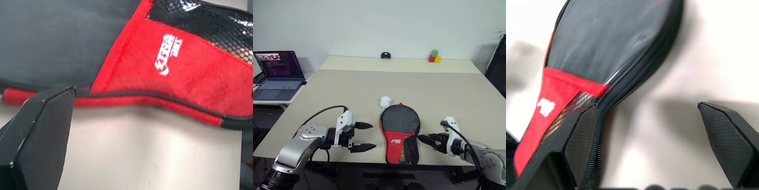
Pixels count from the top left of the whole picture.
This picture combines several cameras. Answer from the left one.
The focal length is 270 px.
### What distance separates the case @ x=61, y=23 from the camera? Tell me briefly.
Maybe 21.5 centimeters.

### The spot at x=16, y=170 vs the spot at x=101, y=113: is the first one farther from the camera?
No.

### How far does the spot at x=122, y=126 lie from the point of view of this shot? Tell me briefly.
19.9 centimeters from the camera.

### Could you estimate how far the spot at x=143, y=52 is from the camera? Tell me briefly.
The camera is 20.1 centimeters from the spot at x=143, y=52.

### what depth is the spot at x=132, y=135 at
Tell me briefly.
About 19.6 centimeters from the camera.

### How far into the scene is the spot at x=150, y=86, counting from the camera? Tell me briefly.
That's 18.5 centimeters.

